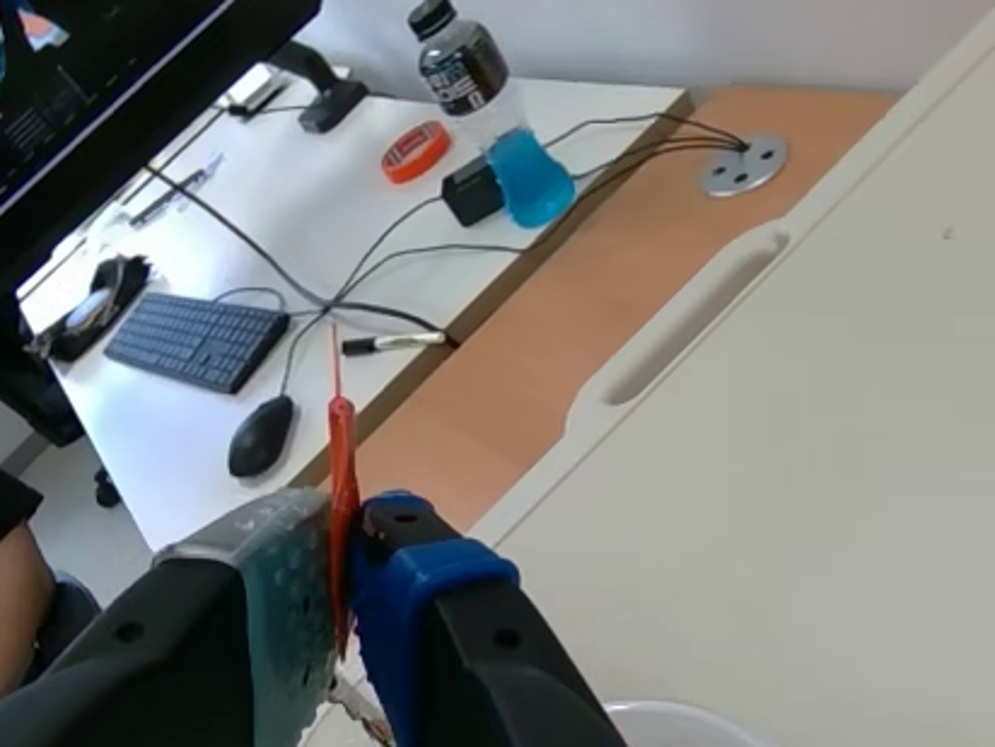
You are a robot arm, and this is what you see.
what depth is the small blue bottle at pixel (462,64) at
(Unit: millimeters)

806 millimeters

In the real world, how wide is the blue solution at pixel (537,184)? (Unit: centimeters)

5.6 centimeters

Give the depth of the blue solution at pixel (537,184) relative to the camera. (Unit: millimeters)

902 millimeters

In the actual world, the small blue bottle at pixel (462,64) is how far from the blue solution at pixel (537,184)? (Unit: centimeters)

14.1 centimeters

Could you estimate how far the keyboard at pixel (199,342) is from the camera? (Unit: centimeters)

117.0 centimeters

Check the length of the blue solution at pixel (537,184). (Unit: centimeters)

9.1 centimeters

